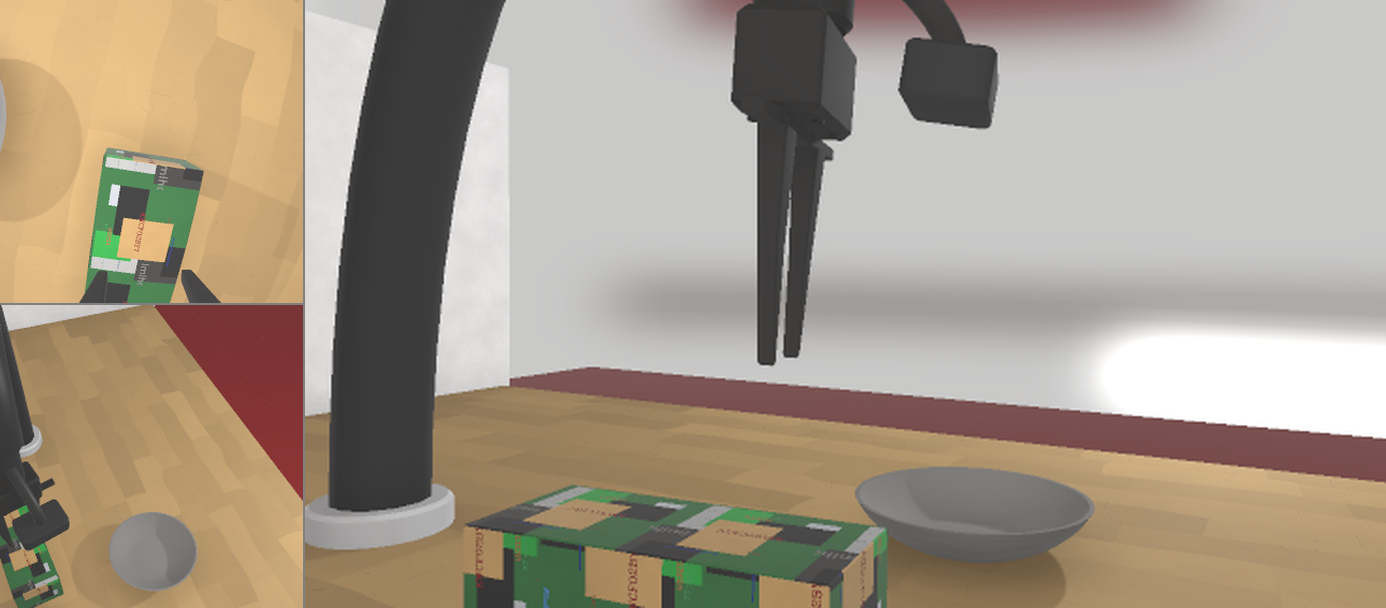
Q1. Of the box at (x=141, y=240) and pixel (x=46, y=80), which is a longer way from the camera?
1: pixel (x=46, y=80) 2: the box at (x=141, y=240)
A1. 1

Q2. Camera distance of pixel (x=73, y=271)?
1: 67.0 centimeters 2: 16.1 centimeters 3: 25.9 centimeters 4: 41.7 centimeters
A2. 3

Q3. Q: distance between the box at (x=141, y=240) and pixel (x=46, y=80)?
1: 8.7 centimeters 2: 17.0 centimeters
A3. 2

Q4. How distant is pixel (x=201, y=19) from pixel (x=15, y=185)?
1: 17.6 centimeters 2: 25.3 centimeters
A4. 2

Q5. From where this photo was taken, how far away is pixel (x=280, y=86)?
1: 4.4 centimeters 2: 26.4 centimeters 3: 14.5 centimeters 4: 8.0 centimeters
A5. 2

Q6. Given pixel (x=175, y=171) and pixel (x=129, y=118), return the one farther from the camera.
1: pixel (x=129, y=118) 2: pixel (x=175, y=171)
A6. 1

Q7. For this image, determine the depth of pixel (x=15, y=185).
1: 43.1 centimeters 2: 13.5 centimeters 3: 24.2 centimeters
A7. 3

